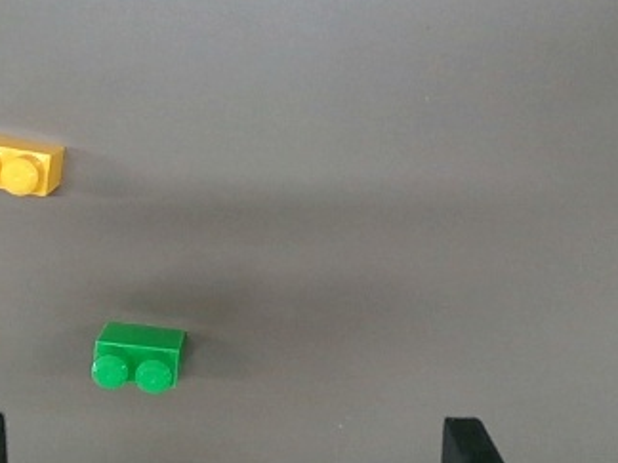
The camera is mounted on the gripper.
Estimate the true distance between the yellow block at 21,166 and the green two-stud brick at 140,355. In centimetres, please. About 16.2 cm
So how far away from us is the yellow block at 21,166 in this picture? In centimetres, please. About 51.2 cm
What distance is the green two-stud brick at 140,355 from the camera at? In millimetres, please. About 543 mm
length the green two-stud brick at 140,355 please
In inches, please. About 2.5 in
